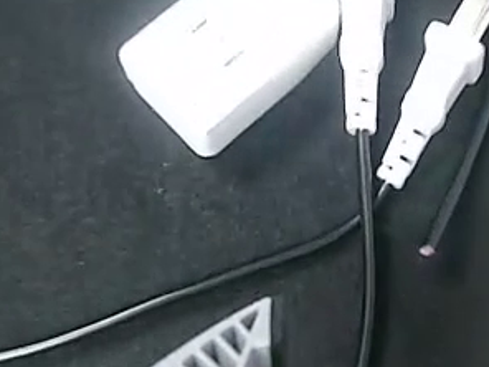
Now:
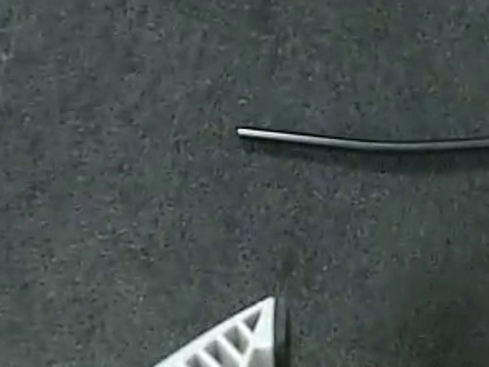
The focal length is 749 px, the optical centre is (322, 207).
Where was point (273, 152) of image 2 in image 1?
out of view
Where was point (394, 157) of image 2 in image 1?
[61, 350]
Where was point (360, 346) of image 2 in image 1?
out of view
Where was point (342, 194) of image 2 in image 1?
out of view
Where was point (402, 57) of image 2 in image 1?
[43, 237]
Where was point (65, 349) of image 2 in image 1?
out of view
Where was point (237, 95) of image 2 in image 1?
out of view
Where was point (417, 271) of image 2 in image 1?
out of view
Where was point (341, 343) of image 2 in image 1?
out of view
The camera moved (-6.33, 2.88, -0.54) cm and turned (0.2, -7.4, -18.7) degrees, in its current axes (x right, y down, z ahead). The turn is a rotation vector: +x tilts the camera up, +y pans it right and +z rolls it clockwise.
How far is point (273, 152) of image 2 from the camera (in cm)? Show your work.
Match in image 1: out of view, so can't triangulate
Estimated depth ≈ 18.8 cm
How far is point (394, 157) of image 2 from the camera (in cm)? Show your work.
Match in image 1: (61, 350)
Lens distortion: small
With the camera's turn undone = (61, 350) rotated by (-0.2, 7.4, 18.7) degrees = (133, 275)
Shift in x = 133 − 394 = -261 px
Pixels from centre = 133 − 322 = -189 px
Depth = (focal length × move right − pixels from centre × move ahead) ÷ shift = (749 × (-6.33) − (-189) × (-0.54)) ÷ (-261) = (-4741.17 − 102.06) ÷ (-261) = -4843.23 ÷ (-261) = 18.6 cm
